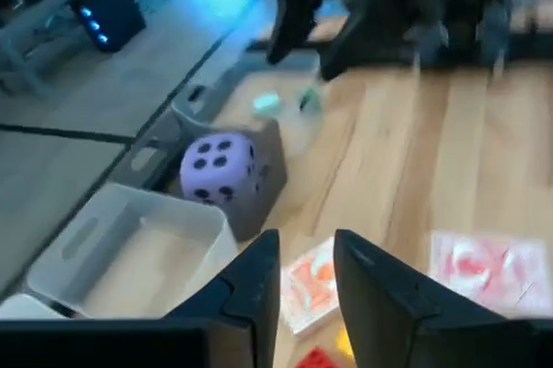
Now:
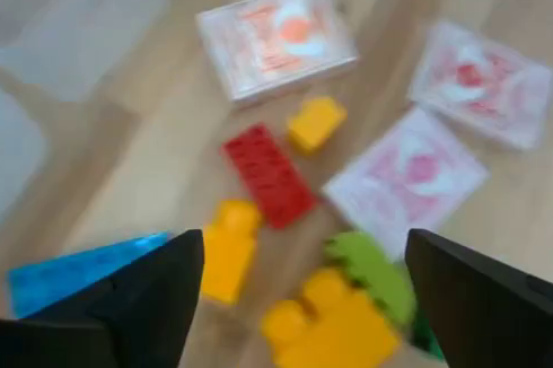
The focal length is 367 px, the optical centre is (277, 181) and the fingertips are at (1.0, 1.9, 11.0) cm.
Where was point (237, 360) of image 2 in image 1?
out of view
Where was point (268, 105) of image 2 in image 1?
[321, 332]
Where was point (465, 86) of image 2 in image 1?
[470, 275]
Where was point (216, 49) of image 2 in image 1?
[282, 301]
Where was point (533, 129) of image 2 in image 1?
[545, 295]
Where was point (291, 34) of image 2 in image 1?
[325, 275]
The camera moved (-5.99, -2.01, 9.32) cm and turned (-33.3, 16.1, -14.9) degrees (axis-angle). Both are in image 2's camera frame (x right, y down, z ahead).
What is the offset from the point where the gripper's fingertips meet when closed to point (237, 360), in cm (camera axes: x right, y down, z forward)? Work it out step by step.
Match in image 1: out of view, so can't triangulate
Estimated depth ~ 22.7 cm
Right of the camera = (x - centre x) * depth / focal length = (237 - 277) * 22.7 / 367 = -2.5 cm
Down from the camera = (y - centre y) * depth / focal length = (360 - 181) * 22.7 / 367 = 11.1 cm
Offset = (right, down, depth) - fingertips = (-2.5, 11.1, 22.7) - (1.0, 1.9, 11.0) = (-3.5, 9.2, 11.7) cm
Between the fingers? no
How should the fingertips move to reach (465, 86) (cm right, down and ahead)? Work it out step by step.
Match in image 1: (470, 275)
Lens distortion: small
With the camera's turn undone = (470, 275) rotated by (33.3, -16.1, 14.9) degrees = (351, 88)
Parallax in x = 351 - 465 = -114 px
Pixels from centre = 351 - 277 = 74 px
Depth = (focal length * move right - pixels from centre * move ahead) / parallax = (367 * (-5.99) - 74 * 9.32) / (-114) = (-2198.33 - 689.68) / (-114) = -2888.01 / (-114) = 25.3 cm
Right of the camera ~ 13.0 cm
Down from the camera ~ -6.7 cm
Offset = (right, down, depth) - fingertips = (13.0, -6.7, 25.3) - (1.0, 1.9, 11.0) = (12.0, -8.6, 14.3) cm
Between the fingers? no
